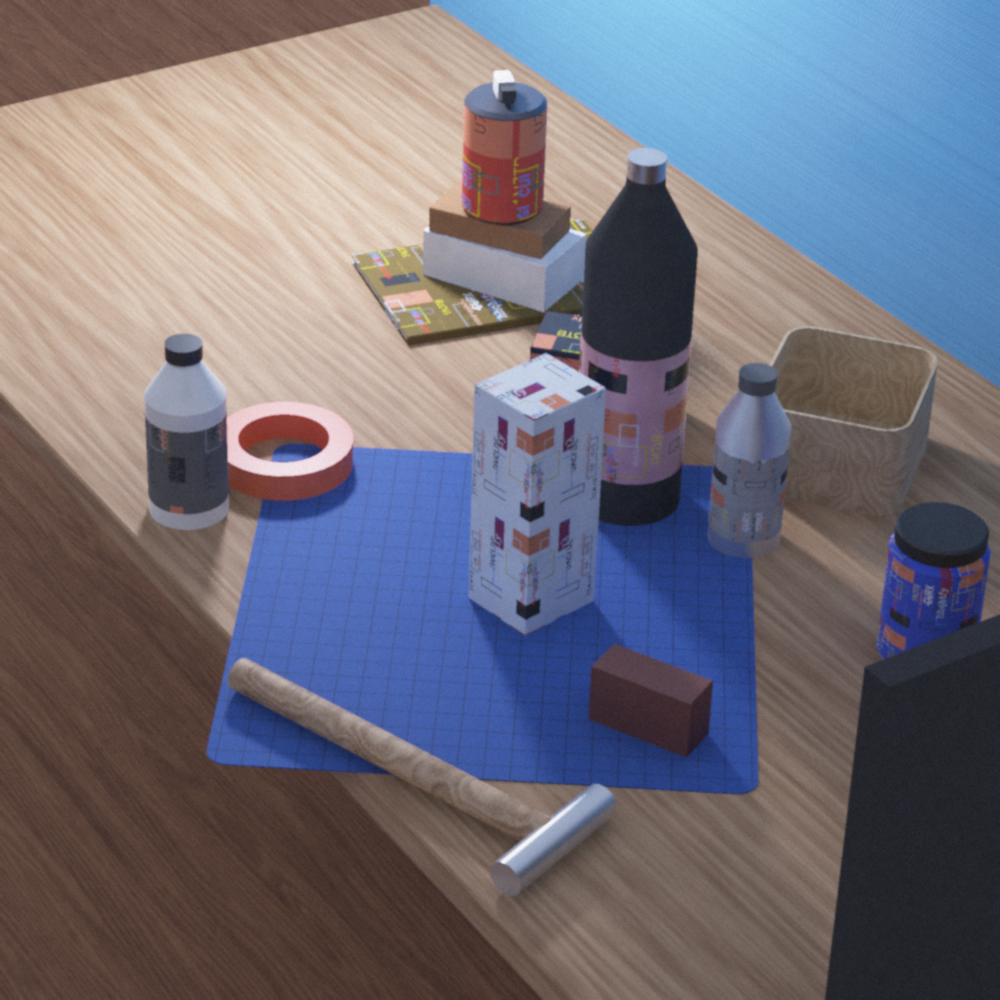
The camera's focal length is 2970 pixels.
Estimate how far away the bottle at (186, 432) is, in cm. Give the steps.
Real size ≈ 16.3 cm
Edges: (183, 333), (189, 529)
Size in the image = √((189 - 183)² + (529 - 333)²) = 196 px
Depth = focal length × real size / size in the image = 2970 × 16.3 / 196 = 247.0 cm
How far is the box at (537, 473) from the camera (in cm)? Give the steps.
Real size ≈ 21.3 cm
Edges: (532, 631), (541, 355)
Size in the image = √((541 - 532)² + (631 - 355)²) = 276 px
Depth = focal length × real size / size in the image = 2970 × 21.3 / 276 = 229.2 cm
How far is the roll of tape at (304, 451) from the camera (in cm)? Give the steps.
Real size ≈ 10.2 cm
Edges: (228, 451), (352, 451)
Size in the image = 352 - 228 = 124 px
Depth = focal length × real size / size in the image = 2970 × 10.2 / 124 = 244.3 cm
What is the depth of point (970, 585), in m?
2.196
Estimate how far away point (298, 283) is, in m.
2.726
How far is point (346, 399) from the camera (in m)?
2.559
